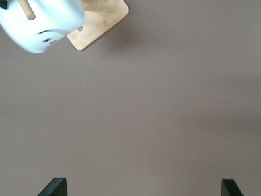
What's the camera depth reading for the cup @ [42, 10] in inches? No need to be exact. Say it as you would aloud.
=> thirteen inches
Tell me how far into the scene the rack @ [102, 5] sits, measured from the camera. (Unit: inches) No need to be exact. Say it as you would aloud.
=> twenty-four inches
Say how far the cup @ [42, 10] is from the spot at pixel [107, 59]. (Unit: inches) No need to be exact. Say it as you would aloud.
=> twelve inches
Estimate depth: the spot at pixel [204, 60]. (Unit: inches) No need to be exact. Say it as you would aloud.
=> twenty-four inches
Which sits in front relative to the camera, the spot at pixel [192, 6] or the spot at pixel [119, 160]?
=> the spot at pixel [192, 6]
